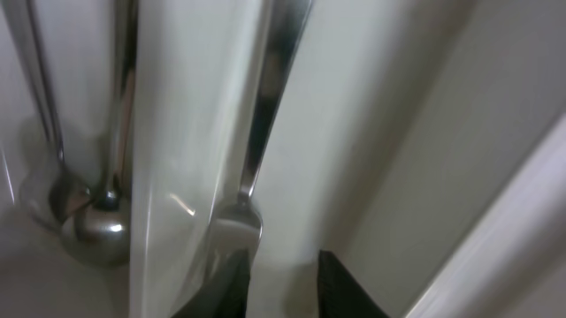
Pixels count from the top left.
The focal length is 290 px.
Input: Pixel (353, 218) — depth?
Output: roughly 14.0 cm
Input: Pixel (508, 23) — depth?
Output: roughly 8.7 cm
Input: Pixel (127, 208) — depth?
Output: roughly 13.8 cm
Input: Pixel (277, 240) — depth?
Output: roughly 15.0 cm
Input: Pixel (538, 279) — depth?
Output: roughly 14.8 cm
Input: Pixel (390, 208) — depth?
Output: roughly 13.1 cm
